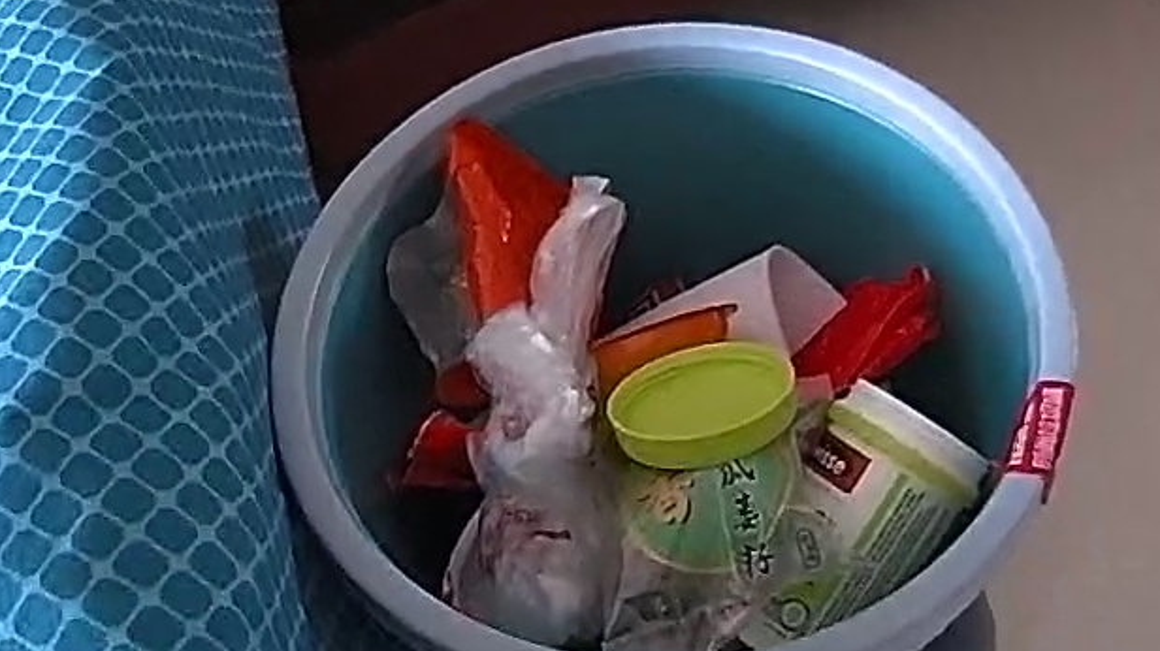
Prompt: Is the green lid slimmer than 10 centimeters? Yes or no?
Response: Yes

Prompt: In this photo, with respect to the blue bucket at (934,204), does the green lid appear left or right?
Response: Left

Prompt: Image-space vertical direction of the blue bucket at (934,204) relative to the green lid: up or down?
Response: Up

